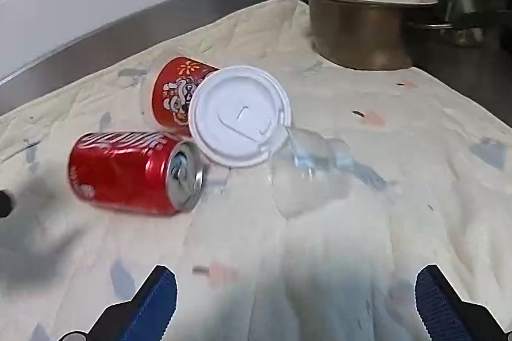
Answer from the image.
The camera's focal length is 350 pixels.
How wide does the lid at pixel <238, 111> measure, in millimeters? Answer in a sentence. The breadth of the lid at pixel <238, 111> is about 89 millimeters.
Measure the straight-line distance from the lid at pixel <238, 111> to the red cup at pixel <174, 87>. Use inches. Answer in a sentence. The vector from the lid at pixel <238, 111> to the red cup at pixel <174, 87> has a length of 2.9 inches.
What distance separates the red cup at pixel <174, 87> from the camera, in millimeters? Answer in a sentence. The estimated depth of the red cup at pixel <174, 87> from the camera is 317 millimeters.
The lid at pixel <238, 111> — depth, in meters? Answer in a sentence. The estimated depth of the lid at pixel <238, 111> from the camera is 0.299 meters.
